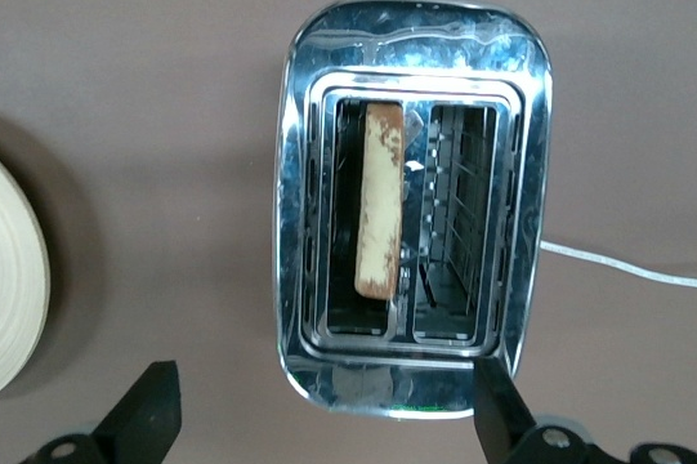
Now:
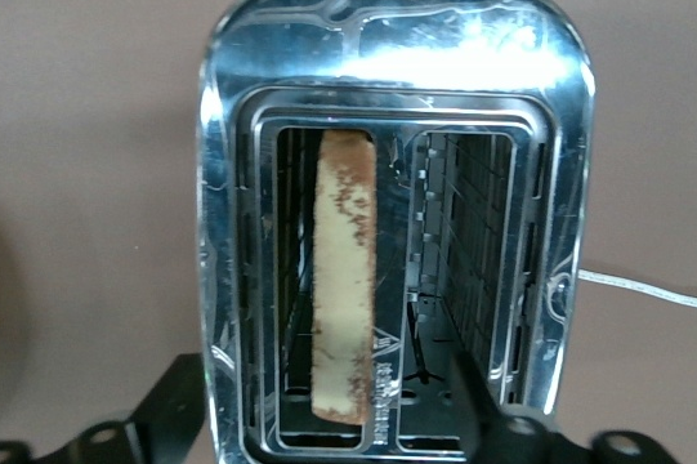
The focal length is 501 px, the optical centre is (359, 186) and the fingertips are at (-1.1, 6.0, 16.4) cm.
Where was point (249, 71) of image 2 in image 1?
[320, 60]
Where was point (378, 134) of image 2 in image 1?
[405, 104]
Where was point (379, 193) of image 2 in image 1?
[406, 141]
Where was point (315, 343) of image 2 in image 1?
[363, 230]
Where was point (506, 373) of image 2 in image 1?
[493, 282]
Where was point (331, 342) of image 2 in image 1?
[375, 227]
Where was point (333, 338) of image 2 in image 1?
[375, 224]
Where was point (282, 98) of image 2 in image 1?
[341, 79]
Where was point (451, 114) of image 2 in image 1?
[455, 92]
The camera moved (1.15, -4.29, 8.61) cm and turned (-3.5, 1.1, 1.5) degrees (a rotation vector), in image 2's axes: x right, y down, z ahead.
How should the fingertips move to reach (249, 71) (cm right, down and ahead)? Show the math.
In image 1: (320, 60)
Lens distortion: small
With the camera's turn undone = (320, 60) rotated by (3.5, -1.1, -1.5) degrees = (306, 28)
Parallax in x = 306 - 249 = 57 px
Pixels from centre = 306 - 359 = -53 px
Depth = (focal length * move right - pixels from centre * move ahead) / parallax = (501 * 1.15 - (-53) * 8.61) / 57 = (576.15 - (-456.33)) / 57 = 1032.48 / 57 = 18.1 cm
Right of the camera = (x - centre x) * depth / focal length = (249 - 359) * 18.1 / 501 = -4.0 cm
Down from the camera = (y - centre y) * depth / focal length = (71 - 186) * 18.1 / 501 = -4.2 cm
From the fingertips = (right, down, depth) - fingertips = (-4.0, -4.2, 18.1) - (-1.1, 6.0, 16.4) = (-2.9, -10.2, 1.7) cm
Would closing now pinch that exact spot? no
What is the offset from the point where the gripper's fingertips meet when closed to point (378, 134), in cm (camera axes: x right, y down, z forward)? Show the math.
In image 1: (405, 104)
Lens distortion: small
With the camera's turn undone = (405, 104) rotated by (3.5, -1.1, -1.5) degrees = (393, 71)
Parallax in y = 71 - 134 = -63 px
Pixels from centre = 71 - 186 = -115 px
Depth = (focal length * move down - pixels from centre * move ahead) / parallax = (501 * (-4.29) - (-115) * 8.61) / (-63) = (-2149.29 - (-990.15)) / (-63) = -1159.14 / (-63) = 18.4 cm
Right of the camera = (x - centre x) * depth / focal length = (378 - 359) * 18.4 / 501 = 0.7 cm
Down from the camera = (y - centre y) * depth / focal length = (134 - 186) * 18.4 / 501 = -1.9 cm
From the fingertips = (right, down, depth) - fingertips = (0.7, -1.9, 18.4) - (-1.1, 6.0, 16.4) = (1.8, -7.9, 2.0) cm
Would closing now pinch that exact spot? no
